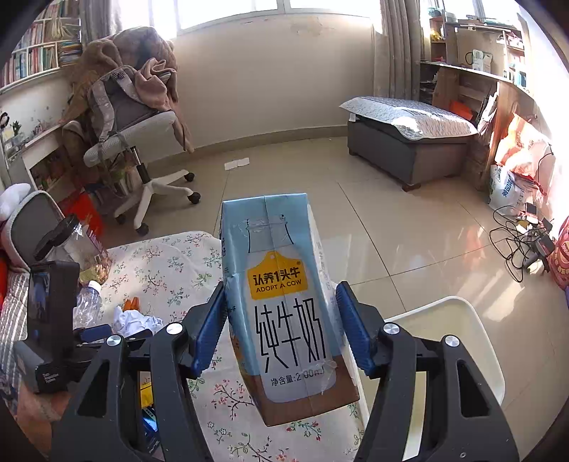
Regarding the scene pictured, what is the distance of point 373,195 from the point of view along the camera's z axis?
0.94 meters

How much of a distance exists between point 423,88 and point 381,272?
4.798 ft

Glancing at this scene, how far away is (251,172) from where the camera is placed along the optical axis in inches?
49.21

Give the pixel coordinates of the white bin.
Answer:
(478,349)

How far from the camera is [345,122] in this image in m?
1.56

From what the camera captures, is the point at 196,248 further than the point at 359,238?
No

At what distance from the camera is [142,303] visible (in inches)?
12.73

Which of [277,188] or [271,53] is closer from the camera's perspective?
[277,188]

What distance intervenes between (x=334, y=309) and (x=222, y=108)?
1699mm

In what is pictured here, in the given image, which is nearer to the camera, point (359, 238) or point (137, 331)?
point (137, 331)

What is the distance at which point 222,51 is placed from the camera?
3.641ft

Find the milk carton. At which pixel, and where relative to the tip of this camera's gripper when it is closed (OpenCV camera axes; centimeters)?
(285,313), offset (-0.1, -0.1, -3.8)

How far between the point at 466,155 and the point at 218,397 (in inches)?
58.98

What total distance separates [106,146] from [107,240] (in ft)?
1.92

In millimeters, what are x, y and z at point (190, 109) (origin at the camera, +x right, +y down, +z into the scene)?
(-713, -935, 1370)

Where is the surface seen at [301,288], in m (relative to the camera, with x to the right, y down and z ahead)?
(0.008, 0.025, 0.095)

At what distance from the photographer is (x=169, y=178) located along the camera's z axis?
3.764ft

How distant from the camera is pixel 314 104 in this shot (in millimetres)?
1458

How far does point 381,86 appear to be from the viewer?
3.764 feet
